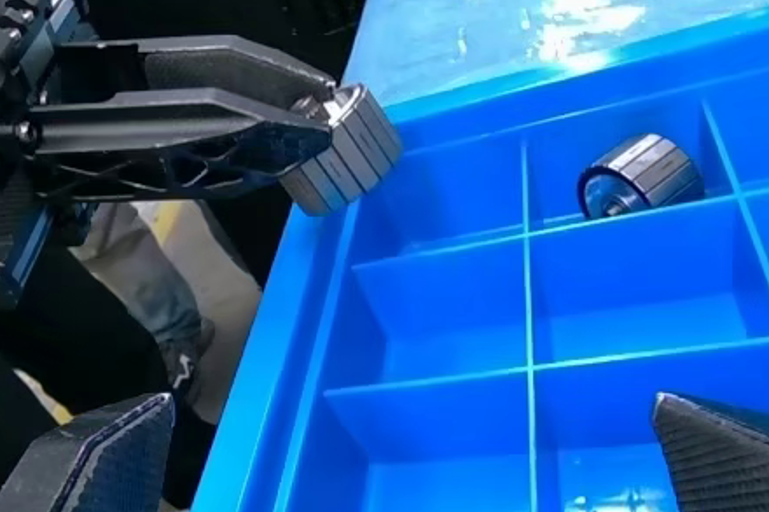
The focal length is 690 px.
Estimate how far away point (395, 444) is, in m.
0.195
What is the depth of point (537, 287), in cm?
20.3
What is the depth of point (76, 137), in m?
0.159
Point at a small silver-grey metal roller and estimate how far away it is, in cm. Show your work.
Pixel: (366, 149)
Edge pixels: (280, 181), (384, 114)
Span in the image = sqrt((384 - 280)^2 + (181 - 114)^2) = 124 px
Physical span ≈ 3.2 cm
Depth = focal length * physical span / span in the image = 690 * 3.2 / 124 = 17.8 cm
